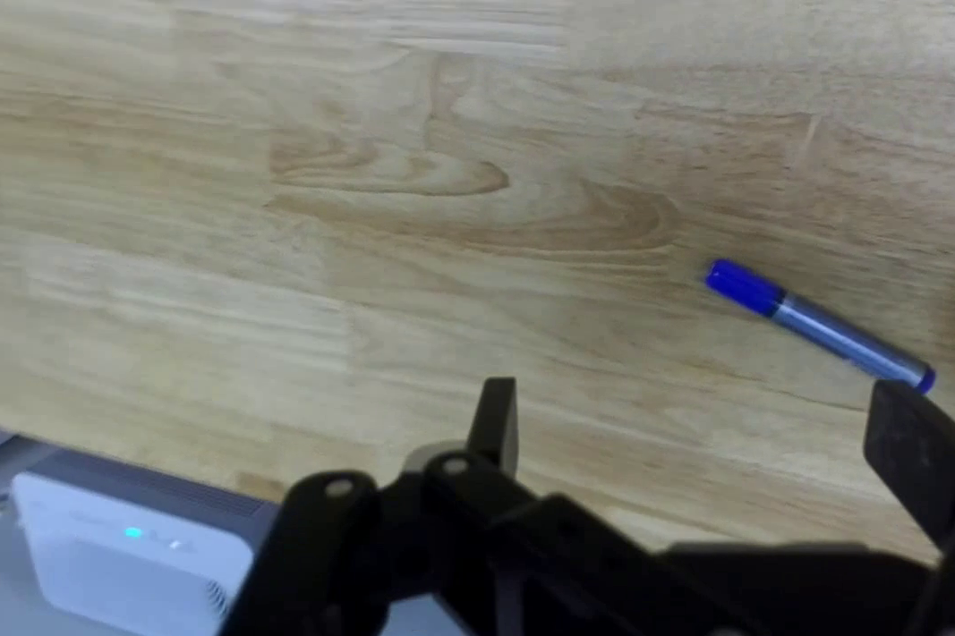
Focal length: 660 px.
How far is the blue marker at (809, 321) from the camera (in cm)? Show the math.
Actual size ~ 12.8 cm
Opposite edges: (709, 268), (931, 386)
Size in pixels = sqrt((931 - 709)**2 + (386 - 268)**2) = 251 px
Depth = focal length * actual size / size in pixels = 660 * 12.8 / 251 = 33.7 cm
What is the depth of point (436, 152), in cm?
36.3
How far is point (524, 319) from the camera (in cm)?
38.8
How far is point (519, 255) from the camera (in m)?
0.374
